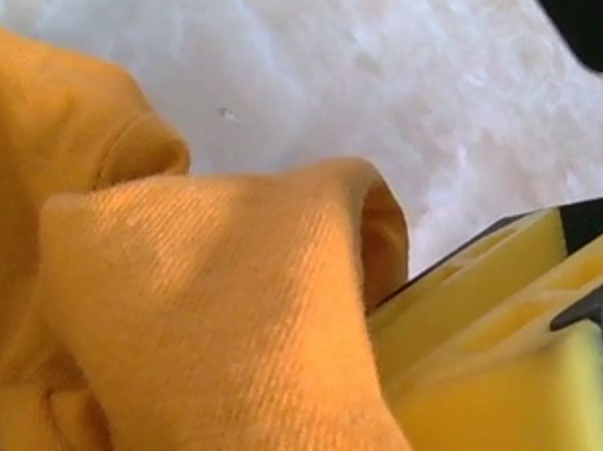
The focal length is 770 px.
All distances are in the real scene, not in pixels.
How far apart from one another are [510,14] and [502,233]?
0.290m

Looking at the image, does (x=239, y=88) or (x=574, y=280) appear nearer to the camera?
(x=574, y=280)

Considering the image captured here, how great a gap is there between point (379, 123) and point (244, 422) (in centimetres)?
23.7

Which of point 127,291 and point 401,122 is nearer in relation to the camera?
point 127,291

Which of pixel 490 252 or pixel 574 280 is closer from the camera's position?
pixel 574 280

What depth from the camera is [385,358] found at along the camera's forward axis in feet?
0.392

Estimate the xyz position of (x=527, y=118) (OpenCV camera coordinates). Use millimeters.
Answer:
(108, -51, 371)

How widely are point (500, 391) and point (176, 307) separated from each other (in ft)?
0.105

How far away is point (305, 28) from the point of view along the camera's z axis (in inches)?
11.23

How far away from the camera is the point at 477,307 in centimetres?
12.4

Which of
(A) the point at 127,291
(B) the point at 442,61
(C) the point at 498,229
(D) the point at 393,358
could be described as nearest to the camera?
(A) the point at 127,291

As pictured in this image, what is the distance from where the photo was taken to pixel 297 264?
2.94 inches

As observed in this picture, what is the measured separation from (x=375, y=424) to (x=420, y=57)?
11.04 inches

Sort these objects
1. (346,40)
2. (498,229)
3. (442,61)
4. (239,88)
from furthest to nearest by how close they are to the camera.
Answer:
(442,61) > (346,40) > (239,88) > (498,229)

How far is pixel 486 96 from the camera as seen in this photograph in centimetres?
35.3

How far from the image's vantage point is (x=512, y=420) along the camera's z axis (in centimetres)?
7.2

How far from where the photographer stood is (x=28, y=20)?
0.209 metres

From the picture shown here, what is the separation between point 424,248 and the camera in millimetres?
277

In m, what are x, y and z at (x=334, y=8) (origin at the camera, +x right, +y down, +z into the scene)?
(0.013, -0.082, 0.303)

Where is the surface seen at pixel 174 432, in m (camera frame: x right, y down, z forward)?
(-0.011, 0.018, 0.065)

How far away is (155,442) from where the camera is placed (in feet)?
0.221

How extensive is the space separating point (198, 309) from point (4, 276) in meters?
0.080
